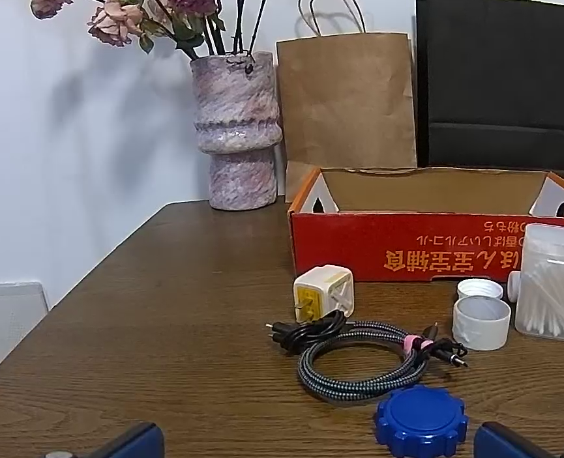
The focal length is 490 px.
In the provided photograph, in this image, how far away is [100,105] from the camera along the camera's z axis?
33.27 inches

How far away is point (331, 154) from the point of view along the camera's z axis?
2.474 ft

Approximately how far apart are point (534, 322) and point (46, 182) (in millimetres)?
896

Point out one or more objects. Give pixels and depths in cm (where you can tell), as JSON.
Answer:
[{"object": "coiled cable", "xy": [360, 361]}, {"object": "white plug", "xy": [323, 296], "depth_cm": 37.2}, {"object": "brown desk", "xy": [205, 340], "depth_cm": 38.7}, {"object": "blue lid", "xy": [421, 424], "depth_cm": 24.2}]

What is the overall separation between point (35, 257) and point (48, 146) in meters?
0.247

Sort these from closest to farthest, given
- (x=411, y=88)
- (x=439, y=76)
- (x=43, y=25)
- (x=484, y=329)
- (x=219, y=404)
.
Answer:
(x=219, y=404), (x=484, y=329), (x=439, y=76), (x=411, y=88), (x=43, y=25)

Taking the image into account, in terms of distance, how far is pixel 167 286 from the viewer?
1.643ft

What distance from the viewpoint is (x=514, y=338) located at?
0.343 metres

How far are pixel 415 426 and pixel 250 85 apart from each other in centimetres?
56.2

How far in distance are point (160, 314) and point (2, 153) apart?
2.303ft

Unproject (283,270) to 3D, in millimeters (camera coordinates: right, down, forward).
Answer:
(2, 44, 510)

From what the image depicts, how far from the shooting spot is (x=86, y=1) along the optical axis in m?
0.784

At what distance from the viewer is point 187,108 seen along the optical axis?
830mm

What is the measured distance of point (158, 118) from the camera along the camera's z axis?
84.1 centimetres

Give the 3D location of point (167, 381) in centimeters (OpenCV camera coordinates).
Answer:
(-8.5, 10.8, 33.4)

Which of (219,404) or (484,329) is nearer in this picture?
(219,404)

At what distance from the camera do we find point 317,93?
0.741m
